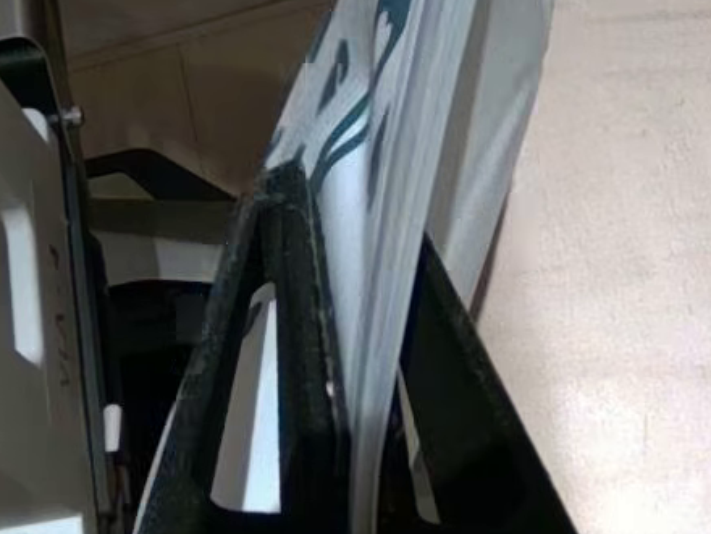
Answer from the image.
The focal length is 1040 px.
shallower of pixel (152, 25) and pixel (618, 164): Pixel (618, 164).
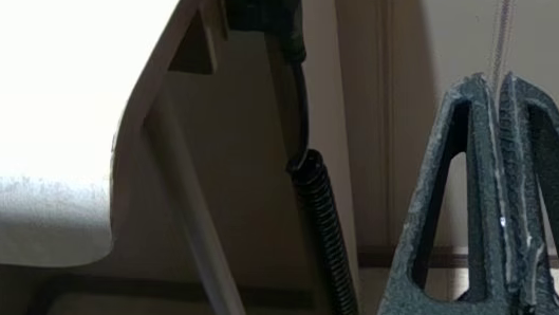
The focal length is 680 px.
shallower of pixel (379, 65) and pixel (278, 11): Pixel (278, 11).
